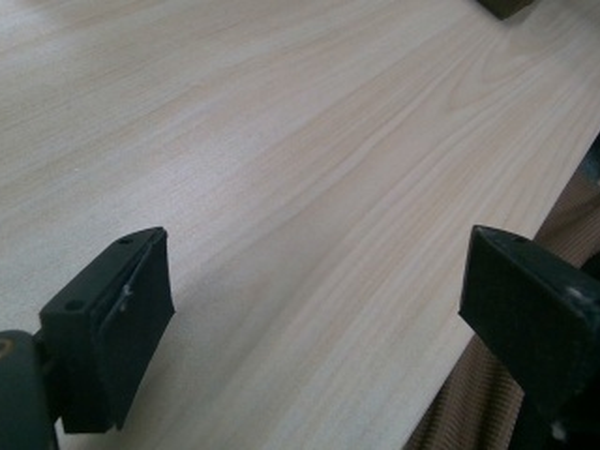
what depth is point [319, 27] at
Answer in centimetres. Digits only. 20.3
Which is the closer of the two, point [565, 383] or point [263, 263]? point [565, 383]
If you measured from the camera, would point [10, 115] or point [165, 280] be closer? point [165, 280]
How far away does point [81, 77] sit from the point where this was shot? Answer in centimetres. Digits only. 14.5
depth of point [475, 25]
Answer in centimetres. Digits only. 25.6
What distance separates point [81, 77] from point [319, 27]? Answer in centimetres. Digits only. 11.6
